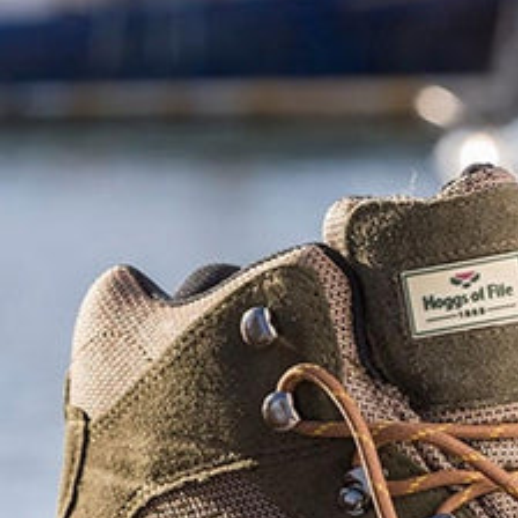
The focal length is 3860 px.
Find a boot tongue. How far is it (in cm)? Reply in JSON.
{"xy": [452, 292], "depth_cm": 127.2}
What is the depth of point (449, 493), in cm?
128.1
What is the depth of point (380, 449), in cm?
127.6
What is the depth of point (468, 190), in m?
1.279
